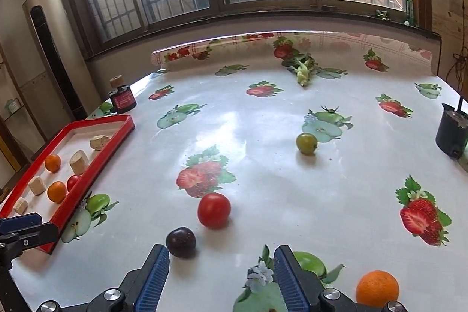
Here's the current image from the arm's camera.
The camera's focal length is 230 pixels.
With y growing downward, would a filter keeping objects whose y is smaller than the y of the orange at (377, 288) keep the red tomato at (214, 206)?
Answer: yes
Dragging the mouse pointer from the red tomato at (214, 206) to the orange at (377, 288) in this image, which way would it move, right or left?
Answer: right
If the red tomato at (214, 206) should be pushed away from the orange at (377, 288), do the fingers go on its left or right side in the camera image?
Answer: right
